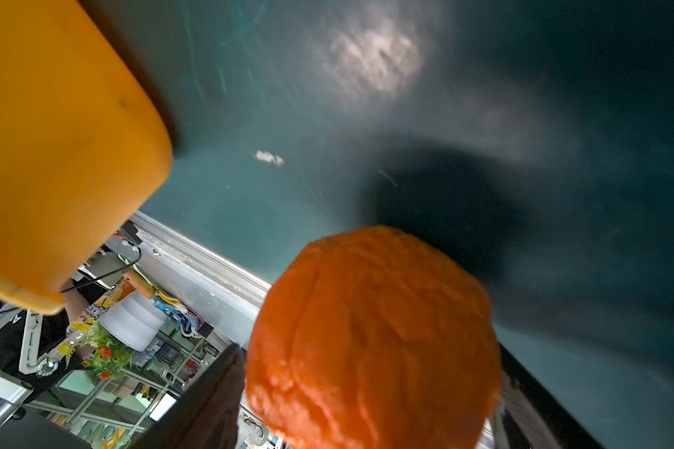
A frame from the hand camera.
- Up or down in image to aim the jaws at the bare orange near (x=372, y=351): up
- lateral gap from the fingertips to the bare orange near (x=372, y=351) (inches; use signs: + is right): +0.1
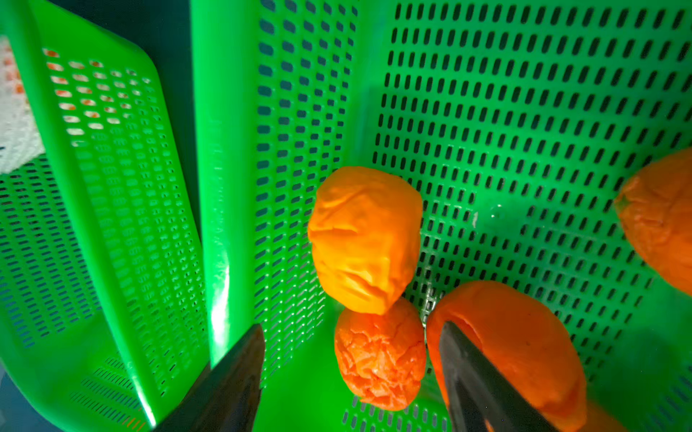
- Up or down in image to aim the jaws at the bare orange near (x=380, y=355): down
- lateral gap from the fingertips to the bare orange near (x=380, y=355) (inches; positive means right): +0.8
